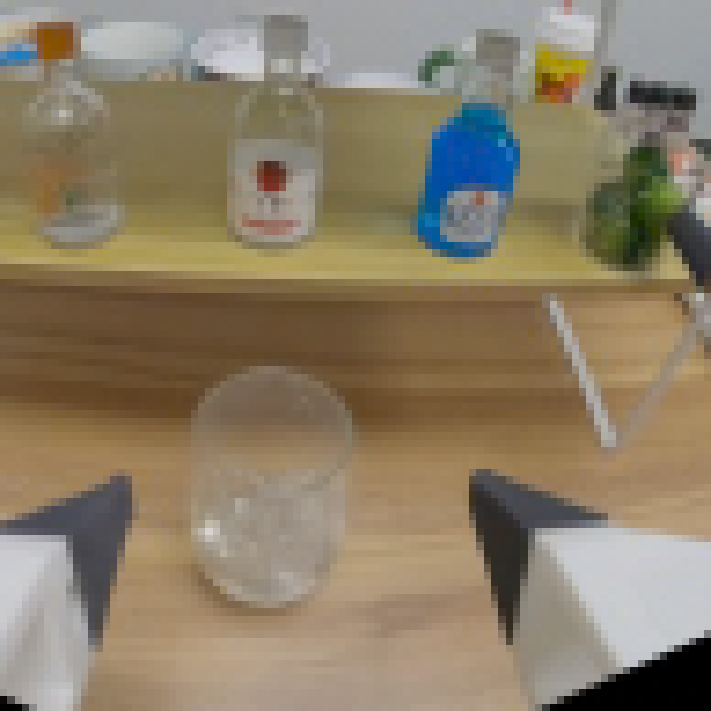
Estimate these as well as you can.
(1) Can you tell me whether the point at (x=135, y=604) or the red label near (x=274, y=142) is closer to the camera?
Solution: the red label near (x=274, y=142)
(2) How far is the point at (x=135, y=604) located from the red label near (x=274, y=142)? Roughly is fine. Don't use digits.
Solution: twenty-five centimetres
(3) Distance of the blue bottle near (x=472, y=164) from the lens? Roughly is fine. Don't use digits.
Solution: twenty-five centimetres
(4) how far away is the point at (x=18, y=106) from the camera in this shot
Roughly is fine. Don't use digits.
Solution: thirty-four centimetres
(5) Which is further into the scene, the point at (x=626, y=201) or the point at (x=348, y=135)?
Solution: the point at (x=348, y=135)
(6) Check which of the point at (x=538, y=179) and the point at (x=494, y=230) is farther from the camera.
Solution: the point at (x=538, y=179)
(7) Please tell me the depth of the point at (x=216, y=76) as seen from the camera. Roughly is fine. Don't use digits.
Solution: fifty-eight centimetres
